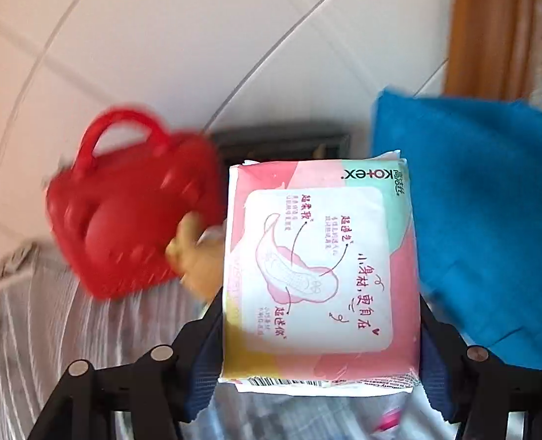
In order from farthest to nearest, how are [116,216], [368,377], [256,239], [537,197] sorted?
[116,216] → [537,197] → [256,239] → [368,377]

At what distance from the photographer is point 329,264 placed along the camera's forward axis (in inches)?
3.71

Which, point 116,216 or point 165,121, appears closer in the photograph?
point 116,216

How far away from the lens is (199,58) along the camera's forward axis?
1.827 ft

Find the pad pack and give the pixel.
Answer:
[318,271]

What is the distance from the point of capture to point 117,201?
1.266 ft

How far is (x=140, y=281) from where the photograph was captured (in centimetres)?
47.1

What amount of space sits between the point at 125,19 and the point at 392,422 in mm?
795

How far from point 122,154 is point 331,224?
0.409 metres

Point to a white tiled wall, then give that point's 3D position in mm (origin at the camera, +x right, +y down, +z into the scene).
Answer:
(169, 5), at (-220, -420, 470)

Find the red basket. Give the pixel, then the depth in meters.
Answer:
(130, 202), 0.394 meters

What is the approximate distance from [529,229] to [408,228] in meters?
0.210

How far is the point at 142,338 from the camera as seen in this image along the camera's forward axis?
421 mm

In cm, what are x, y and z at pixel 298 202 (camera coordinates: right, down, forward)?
(0.9, -0.6, 10.3)

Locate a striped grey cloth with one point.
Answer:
[46,349]

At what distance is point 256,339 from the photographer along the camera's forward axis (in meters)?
0.091

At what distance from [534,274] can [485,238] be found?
0.071m

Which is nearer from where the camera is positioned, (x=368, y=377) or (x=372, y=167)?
(x=368, y=377)

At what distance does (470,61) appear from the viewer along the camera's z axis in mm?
647

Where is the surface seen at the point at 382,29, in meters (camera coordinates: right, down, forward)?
(0.272, -0.497, 0.636)

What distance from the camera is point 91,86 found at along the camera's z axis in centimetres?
50.0
